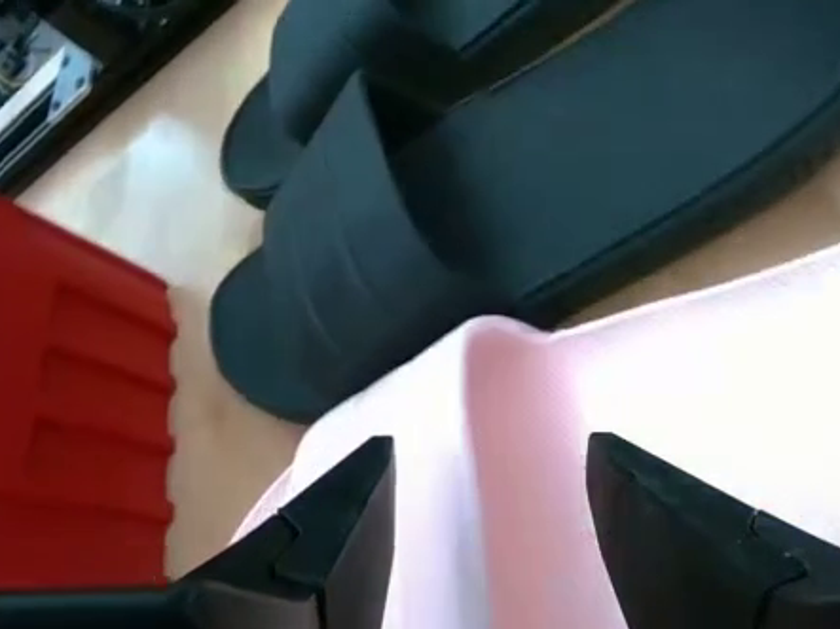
Prompt: Suppose a robot must pull the red bin at (0, 332), not push it, so it ends up further off-centre in the image. Which side of the red bin at (0, 332) should the gripper hold, left or right?
Response: Left

Prompt: Say someone nudges the pink slide at (821, 381) straight toward the middle of the picture. Would it slide right or left?
Response: Left

Prompt: Suppose the picture were reflected as in a mirror. Where would the gripper sit relative to the pink slide at (821, 381), right or left?
Response: Right

Prompt: If this image were split down the middle into two tiles, which tile would hold the part of the red bin at (0, 332), right or left?
Response: Left

